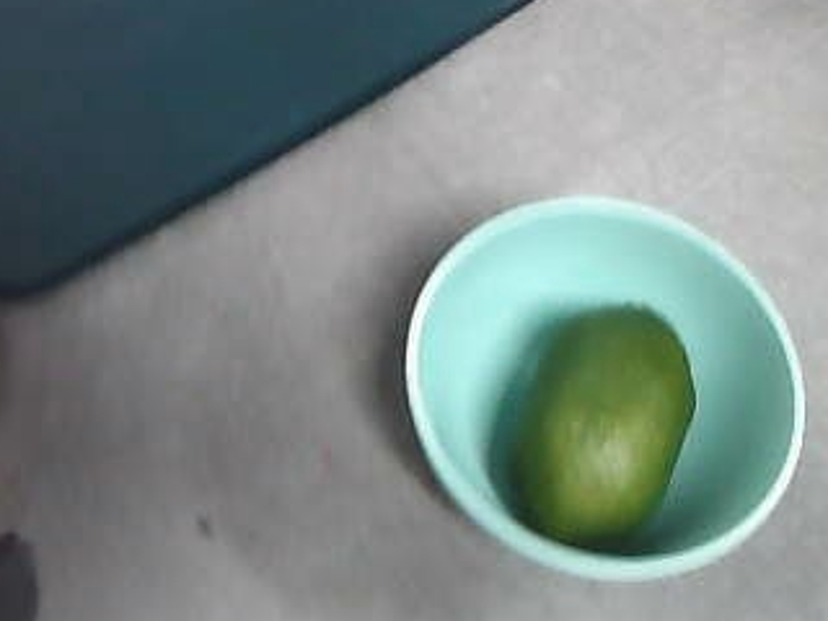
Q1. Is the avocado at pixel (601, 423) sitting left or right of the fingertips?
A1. Right, as far as I can tell.

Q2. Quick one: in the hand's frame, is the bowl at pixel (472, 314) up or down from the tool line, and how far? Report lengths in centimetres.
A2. Go 7.5 centimetres down.

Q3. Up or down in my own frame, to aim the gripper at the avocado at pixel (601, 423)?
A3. Move the gripper down.

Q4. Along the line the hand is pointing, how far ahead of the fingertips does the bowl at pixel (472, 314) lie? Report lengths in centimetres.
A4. 25.2 centimetres or so.

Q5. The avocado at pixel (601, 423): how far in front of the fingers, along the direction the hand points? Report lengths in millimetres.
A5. Roughly 209 millimetres.

